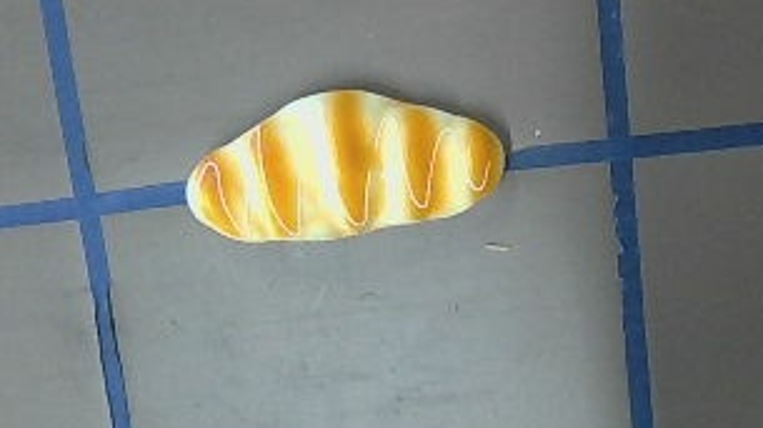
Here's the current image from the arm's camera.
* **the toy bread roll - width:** 2.4 in
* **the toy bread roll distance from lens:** 19.1 in
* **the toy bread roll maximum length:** 5.2 in
